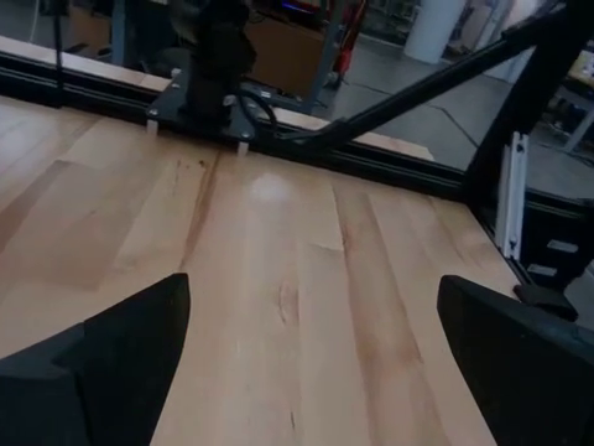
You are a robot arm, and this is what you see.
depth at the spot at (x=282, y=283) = 32 cm.
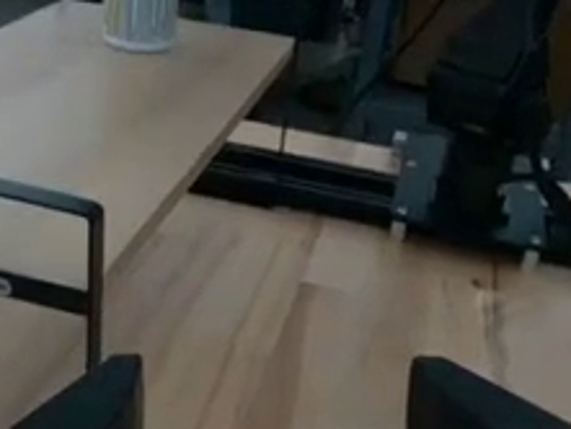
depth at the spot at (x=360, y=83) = 288 cm.
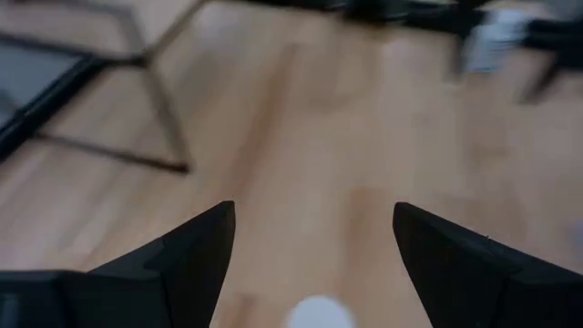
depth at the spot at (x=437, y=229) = 8 cm.
